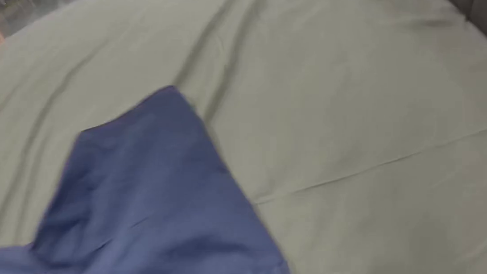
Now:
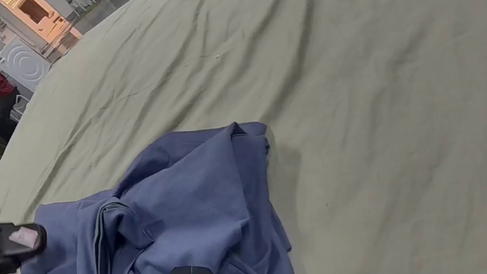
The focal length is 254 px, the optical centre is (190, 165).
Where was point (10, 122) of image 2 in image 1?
out of view
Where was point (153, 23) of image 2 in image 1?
out of view
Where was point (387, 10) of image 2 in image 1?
out of view
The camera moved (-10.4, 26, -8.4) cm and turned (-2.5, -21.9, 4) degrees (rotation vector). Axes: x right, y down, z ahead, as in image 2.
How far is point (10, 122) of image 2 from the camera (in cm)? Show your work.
In image 1: out of view, so can't triangulate
Estimated depth ~ 163.9 cm
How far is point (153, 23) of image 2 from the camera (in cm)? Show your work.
In image 1: out of view, so can't triangulate
Estimated depth ~ 56.8 cm
